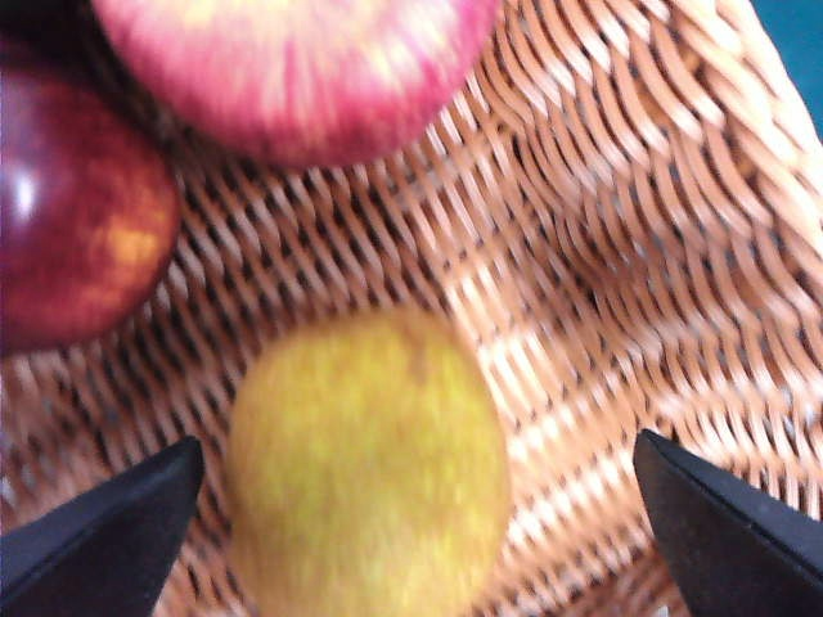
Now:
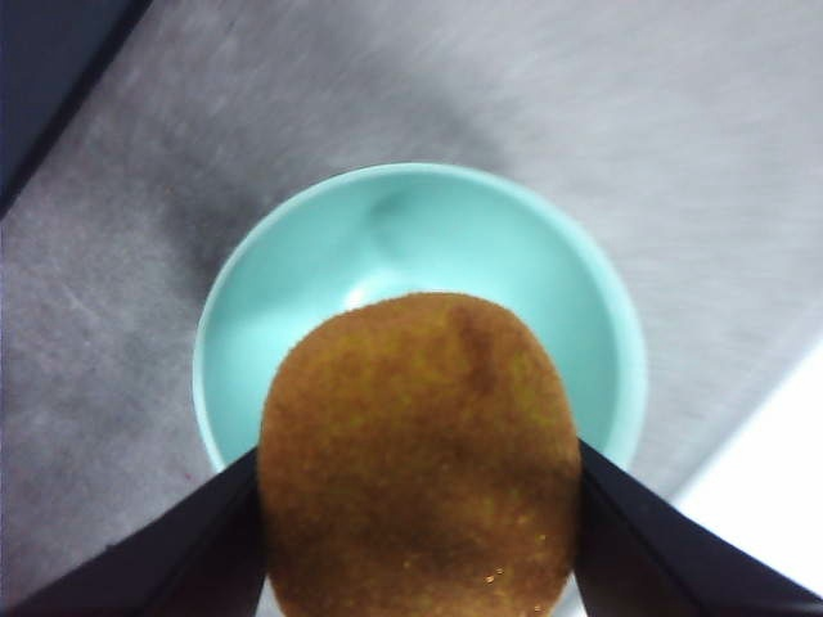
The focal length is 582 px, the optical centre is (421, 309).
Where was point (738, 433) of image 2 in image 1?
out of view
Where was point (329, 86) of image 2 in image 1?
out of view
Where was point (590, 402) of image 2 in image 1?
out of view
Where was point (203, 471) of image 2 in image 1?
out of view
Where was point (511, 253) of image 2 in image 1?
out of view
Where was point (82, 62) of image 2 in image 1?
out of view
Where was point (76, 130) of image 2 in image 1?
out of view
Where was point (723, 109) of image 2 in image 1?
out of view
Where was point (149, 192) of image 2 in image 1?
out of view
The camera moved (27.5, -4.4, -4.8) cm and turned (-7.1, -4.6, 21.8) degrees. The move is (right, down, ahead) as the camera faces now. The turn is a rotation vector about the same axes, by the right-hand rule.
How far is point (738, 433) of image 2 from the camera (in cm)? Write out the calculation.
Match in image 1: out of view, so can't triangulate
Estimated depth ≈ 22.7 cm
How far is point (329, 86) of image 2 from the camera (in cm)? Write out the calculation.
Match in image 1: out of view, so can't triangulate
Estimated depth ≈ 19.9 cm
